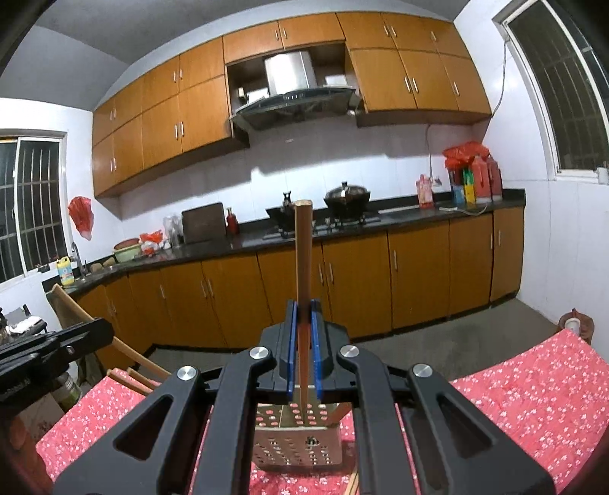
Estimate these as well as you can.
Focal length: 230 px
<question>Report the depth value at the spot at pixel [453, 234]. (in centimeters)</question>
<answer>123.1 cm.</answer>
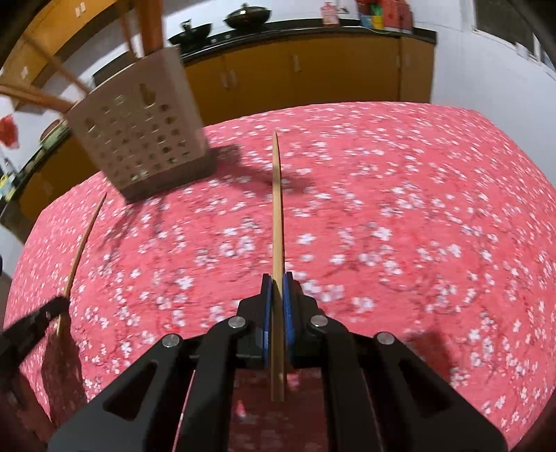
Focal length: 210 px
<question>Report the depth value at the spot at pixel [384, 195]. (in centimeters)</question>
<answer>16.3 cm.</answer>
